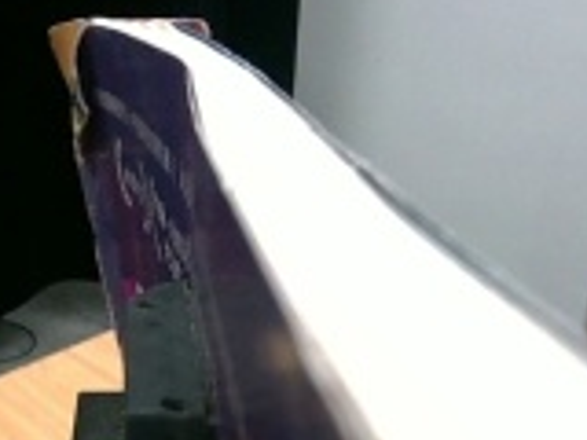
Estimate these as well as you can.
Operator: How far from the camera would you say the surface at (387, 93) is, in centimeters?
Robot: Roughly 173.4 cm.
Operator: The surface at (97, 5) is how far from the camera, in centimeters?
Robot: The depth is 160.0 cm.
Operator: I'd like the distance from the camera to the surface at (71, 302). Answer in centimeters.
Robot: Estimated at 189.9 cm.
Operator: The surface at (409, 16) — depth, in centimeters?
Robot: About 166.2 cm.
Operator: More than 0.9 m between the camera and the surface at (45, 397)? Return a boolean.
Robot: False
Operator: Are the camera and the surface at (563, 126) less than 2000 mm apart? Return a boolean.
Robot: True
